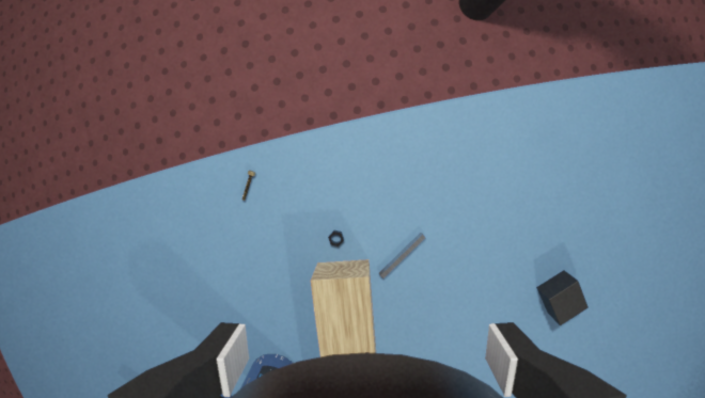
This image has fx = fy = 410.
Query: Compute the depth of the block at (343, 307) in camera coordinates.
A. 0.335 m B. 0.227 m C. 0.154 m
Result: A
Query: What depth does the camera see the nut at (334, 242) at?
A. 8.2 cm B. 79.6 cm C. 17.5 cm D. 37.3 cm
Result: D
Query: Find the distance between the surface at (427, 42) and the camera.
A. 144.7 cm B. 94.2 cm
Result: B
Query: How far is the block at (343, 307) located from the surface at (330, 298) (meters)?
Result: 0.014 m.
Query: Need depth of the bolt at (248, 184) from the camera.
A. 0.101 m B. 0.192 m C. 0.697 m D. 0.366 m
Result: D
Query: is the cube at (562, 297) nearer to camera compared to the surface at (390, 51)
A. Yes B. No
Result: A
